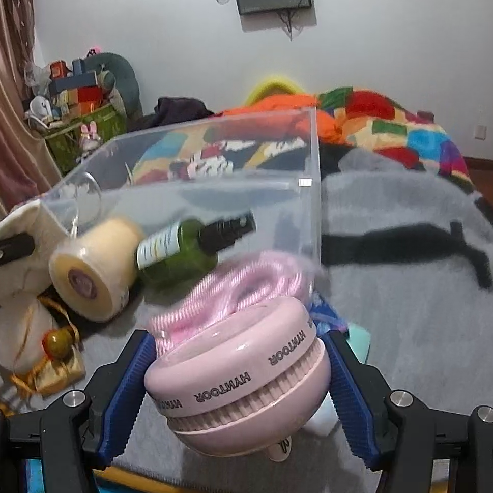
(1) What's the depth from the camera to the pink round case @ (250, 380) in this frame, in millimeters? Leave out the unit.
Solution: 77
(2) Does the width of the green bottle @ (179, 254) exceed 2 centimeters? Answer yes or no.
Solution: yes
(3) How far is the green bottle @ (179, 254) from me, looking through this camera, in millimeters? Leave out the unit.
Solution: 212
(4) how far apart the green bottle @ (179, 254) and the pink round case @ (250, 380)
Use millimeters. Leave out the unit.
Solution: 145
